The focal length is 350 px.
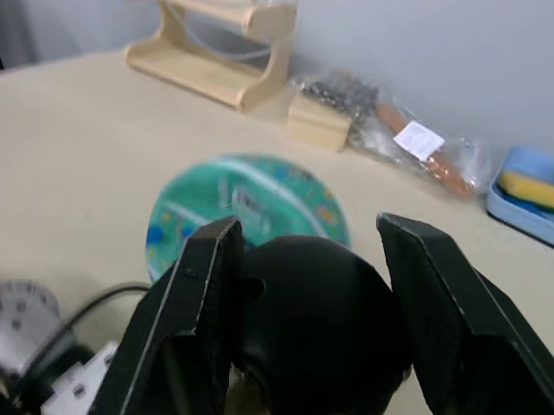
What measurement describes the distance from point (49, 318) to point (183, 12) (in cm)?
72.1

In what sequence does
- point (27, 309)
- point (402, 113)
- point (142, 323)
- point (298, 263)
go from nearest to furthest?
point (142, 323) → point (298, 263) → point (27, 309) → point (402, 113)

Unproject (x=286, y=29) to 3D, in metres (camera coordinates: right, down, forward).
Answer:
(0.018, -0.333, 0.653)

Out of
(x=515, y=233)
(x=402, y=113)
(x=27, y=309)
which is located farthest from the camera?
(x=402, y=113)

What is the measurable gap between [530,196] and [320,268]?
22.29 inches

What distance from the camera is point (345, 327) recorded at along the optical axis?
7.3 centimetres

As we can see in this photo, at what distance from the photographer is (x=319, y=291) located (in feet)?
0.25

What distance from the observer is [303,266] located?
0.08 meters

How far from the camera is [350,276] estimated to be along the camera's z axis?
0.08m

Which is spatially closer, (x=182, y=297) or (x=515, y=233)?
(x=182, y=297)

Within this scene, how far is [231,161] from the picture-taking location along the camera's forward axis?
26.9cm

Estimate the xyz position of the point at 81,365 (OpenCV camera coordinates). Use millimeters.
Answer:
(-127, 103, 225)

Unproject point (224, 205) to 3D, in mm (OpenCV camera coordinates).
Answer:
(-42, -2, 280)

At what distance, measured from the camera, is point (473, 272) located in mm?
65

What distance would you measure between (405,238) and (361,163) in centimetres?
50.9

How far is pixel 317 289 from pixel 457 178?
520 millimetres

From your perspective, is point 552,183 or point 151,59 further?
point 151,59

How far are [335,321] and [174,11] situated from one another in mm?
836

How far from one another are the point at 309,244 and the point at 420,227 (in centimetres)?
2.5

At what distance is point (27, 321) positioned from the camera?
0.23m

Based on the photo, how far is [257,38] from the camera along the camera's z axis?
597mm

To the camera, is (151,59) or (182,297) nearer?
(182,297)

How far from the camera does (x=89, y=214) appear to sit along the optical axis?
0.41 m
